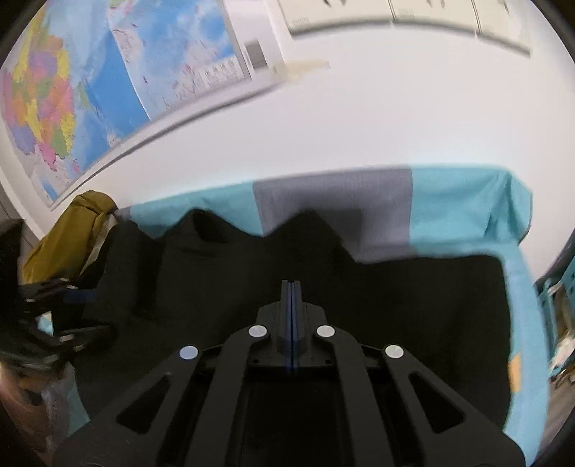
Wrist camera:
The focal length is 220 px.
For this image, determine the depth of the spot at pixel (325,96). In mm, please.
164

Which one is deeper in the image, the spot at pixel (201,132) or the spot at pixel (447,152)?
spot at pixel (201,132)

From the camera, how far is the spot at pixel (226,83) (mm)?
165

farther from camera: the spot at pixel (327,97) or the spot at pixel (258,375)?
spot at pixel (327,97)

